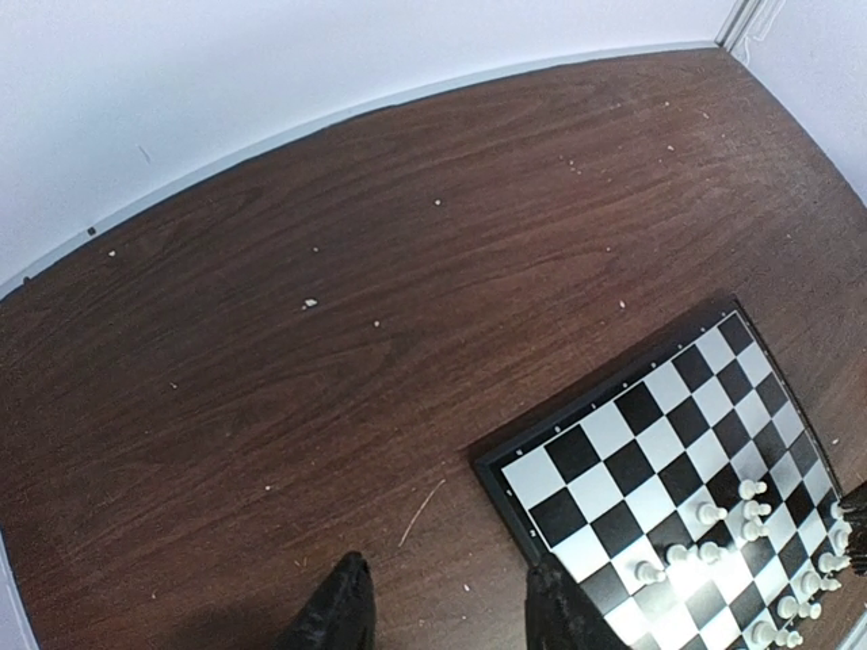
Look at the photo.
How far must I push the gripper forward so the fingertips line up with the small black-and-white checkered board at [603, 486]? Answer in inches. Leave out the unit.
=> 6.3
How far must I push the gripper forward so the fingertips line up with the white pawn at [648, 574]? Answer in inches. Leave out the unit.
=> 4.5
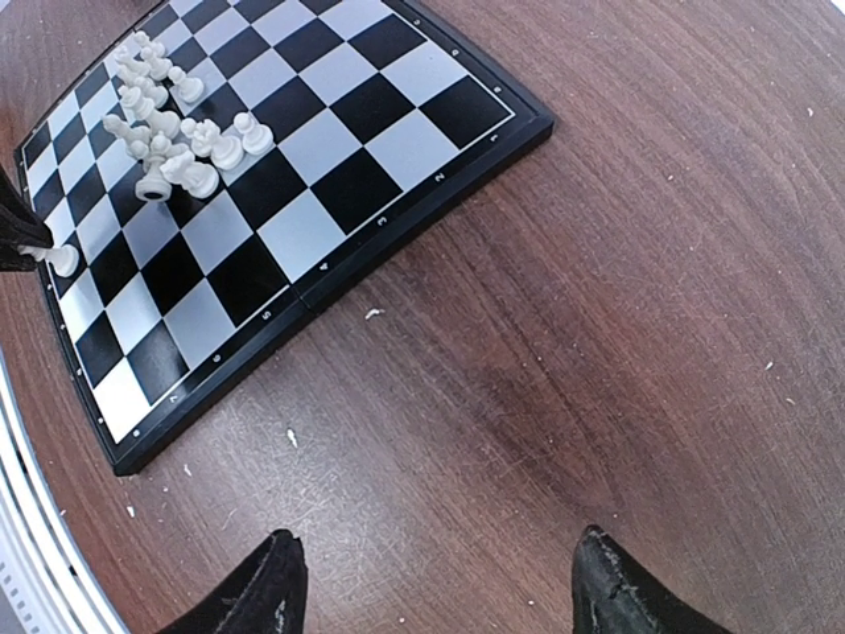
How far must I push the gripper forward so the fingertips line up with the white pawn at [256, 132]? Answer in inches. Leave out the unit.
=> 5.9
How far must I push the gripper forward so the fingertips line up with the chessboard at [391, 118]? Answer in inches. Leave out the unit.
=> 6.1
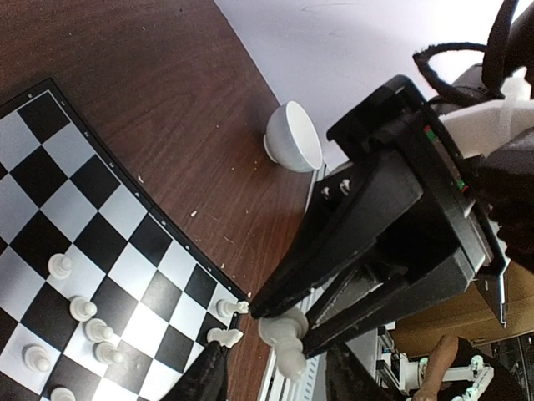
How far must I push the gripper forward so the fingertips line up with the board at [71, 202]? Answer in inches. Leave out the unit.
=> 3.1
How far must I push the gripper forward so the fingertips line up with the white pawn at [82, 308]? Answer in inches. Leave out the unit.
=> 1.5
